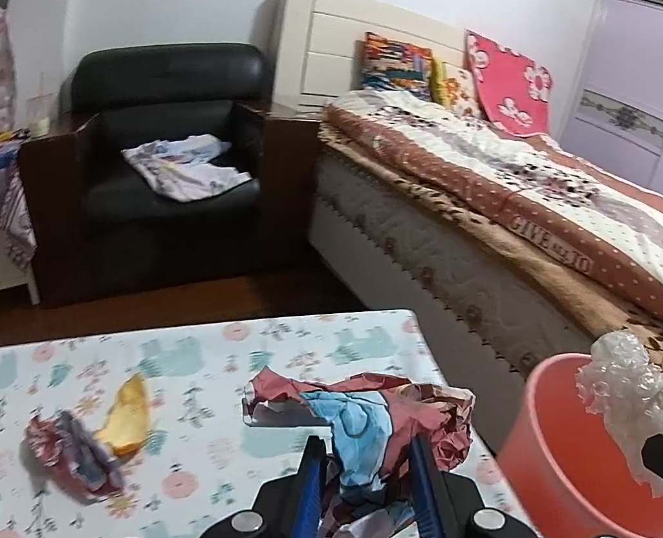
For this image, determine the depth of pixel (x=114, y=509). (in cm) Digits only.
19.2
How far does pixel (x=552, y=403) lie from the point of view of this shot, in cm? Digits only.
35.1
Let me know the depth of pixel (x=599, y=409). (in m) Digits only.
0.160
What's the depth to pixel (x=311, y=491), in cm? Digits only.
8.3
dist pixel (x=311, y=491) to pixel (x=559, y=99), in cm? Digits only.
322.7
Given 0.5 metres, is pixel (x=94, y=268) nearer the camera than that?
nope
